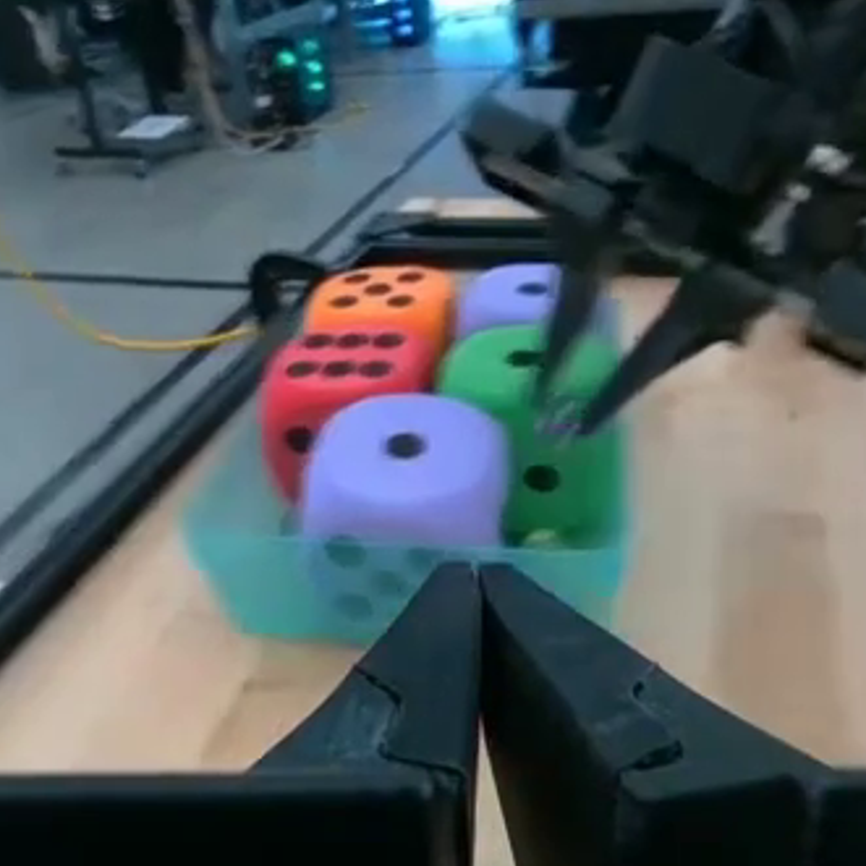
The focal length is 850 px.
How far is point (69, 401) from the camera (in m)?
2.28
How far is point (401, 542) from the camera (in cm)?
32.0
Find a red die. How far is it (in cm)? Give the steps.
Location: (338, 367)
Edge pixels: (262, 446), (400, 330)
Size in the image = sqrt((400 - 262)**2 + (446 - 330)**2) = 180 px
Real size ~ 9.3 cm
Depth = focal length * real size / size in the image = 850 * 9.3 / 180 = 43.9 cm
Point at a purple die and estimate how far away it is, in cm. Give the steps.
Location: (406, 472)
Edge pixels: (302, 510), (501, 510)
Size in the image = 501 - 302 = 199 px
Real size ~ 7.9 cm
Depth = focal length * real size / size in the image = 850 * 7.9 / 199 = 33.7 cm
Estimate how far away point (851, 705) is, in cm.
31.6
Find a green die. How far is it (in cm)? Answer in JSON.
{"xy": [563, 487], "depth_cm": 37.2}
